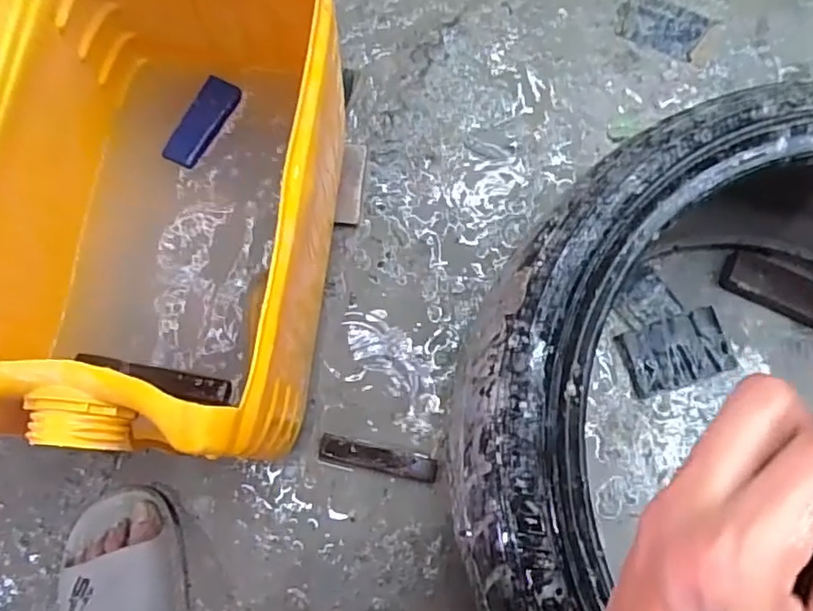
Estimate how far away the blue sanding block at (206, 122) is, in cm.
61.1
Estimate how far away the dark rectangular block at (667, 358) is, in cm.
64.8
